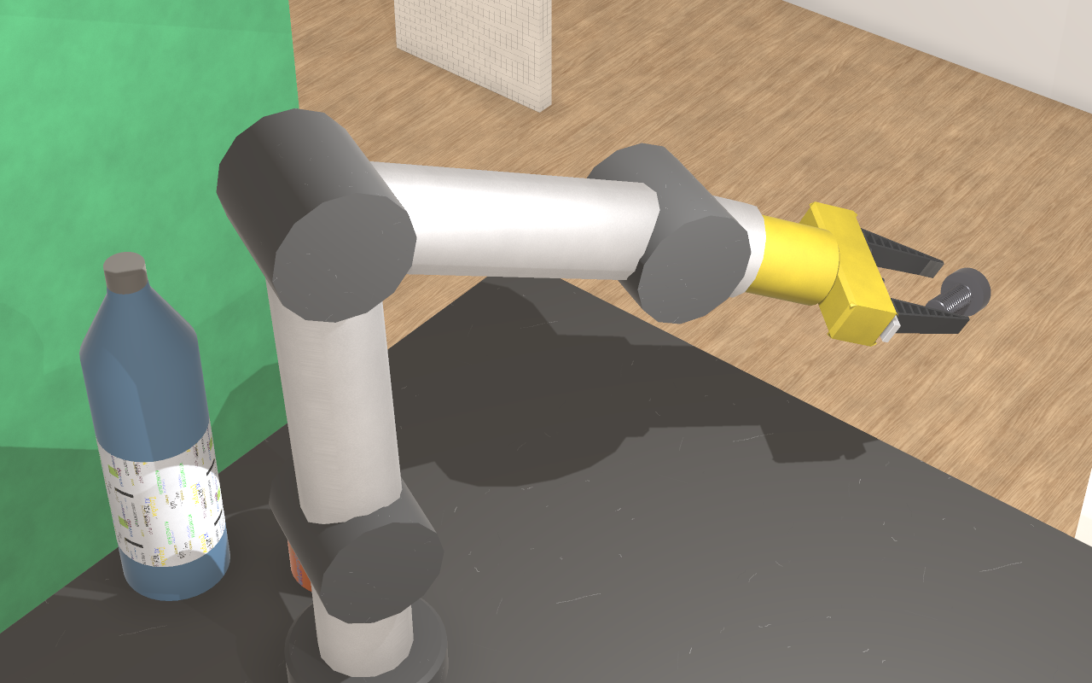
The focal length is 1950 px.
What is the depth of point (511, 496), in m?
1.675
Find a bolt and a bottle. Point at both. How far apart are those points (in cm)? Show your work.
Bolt: at (962, 293), depth ≈ 157.9 cm
Bottle: at (154, 437), depth ≈ 147.0 cm
Offset in the image plane ≈ 64.2 cm
Depth offset = 157.9 − 147.0 = 10.9 cm
Distance = √(offset in the image plane² + depth offset²) = √(64.2² + 10.9²) = 65.1 cm
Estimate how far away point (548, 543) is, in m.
1.632
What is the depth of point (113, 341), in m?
1.429
